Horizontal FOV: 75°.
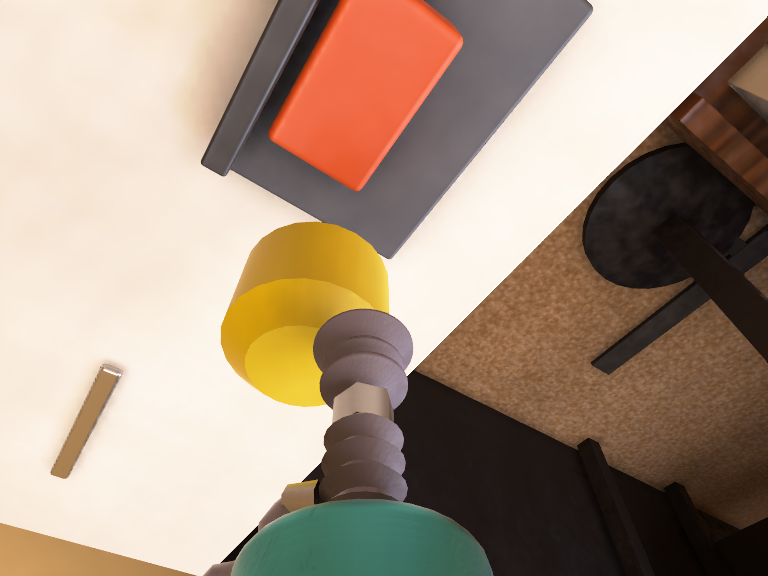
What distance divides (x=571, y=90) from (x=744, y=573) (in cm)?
181.9

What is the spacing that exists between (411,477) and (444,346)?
0.372 m

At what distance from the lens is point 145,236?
341 millimetres

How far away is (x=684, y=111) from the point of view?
71.4 cm

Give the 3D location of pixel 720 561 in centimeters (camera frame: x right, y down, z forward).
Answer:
(103.3, 83.9, 152.7)

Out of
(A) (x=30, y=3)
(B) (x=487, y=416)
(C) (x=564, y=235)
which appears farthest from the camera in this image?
(B) (x=487, y=416)

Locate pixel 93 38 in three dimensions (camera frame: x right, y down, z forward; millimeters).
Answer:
(-156, -134, 268)

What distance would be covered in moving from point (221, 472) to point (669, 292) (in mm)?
1168

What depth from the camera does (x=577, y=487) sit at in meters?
1.472

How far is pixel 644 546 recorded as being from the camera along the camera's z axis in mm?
1462

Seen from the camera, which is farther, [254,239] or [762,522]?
[762,522]

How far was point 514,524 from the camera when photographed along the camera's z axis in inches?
47.27

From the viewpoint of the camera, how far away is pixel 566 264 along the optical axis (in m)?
1.197

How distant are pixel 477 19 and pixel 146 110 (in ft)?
0.632

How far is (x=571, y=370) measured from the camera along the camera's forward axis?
4.627ft

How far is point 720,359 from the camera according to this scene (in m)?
1.389

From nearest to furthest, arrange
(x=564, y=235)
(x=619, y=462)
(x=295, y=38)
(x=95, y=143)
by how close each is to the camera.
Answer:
(x=295, y=38) < (x=95, y=143) < (x=564, y=235) < (x=619, y=462)

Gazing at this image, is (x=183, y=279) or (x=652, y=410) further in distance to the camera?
(x=652, y=410)

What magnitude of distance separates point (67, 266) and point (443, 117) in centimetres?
28.2

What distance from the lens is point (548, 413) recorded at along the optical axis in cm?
151.9

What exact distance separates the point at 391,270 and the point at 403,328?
239 millimetres

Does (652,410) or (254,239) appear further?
(652,410)

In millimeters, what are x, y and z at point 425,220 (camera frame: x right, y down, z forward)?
(28, -45, 335)
